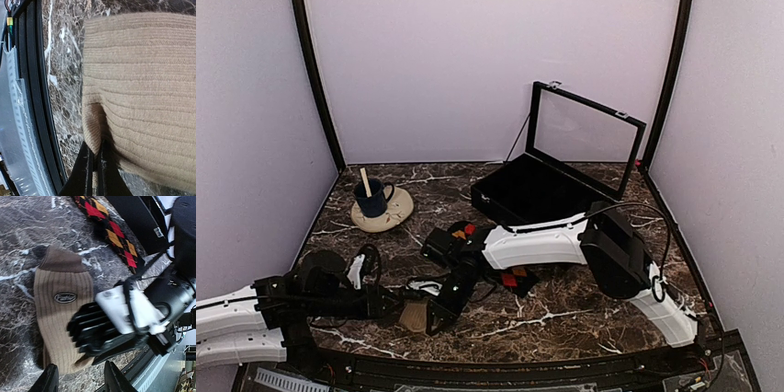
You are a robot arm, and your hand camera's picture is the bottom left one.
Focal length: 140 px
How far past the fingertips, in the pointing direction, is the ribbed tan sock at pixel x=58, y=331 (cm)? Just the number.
5.4
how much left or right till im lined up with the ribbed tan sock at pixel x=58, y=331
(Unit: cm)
left: 2.4
